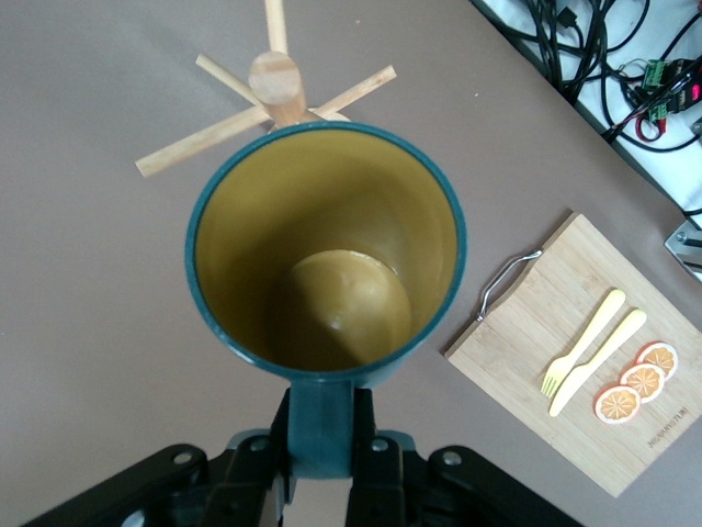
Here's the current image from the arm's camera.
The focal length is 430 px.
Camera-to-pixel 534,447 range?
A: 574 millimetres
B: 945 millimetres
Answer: A
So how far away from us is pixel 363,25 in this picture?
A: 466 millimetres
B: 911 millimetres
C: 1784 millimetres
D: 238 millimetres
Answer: A
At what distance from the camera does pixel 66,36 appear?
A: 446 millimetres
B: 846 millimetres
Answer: A
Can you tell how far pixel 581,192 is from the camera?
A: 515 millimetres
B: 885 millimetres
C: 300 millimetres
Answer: A
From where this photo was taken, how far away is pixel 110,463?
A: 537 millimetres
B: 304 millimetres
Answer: A
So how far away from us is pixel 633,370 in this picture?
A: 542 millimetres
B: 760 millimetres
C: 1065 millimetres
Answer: A
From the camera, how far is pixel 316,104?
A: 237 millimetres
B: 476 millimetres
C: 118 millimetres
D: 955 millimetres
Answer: B
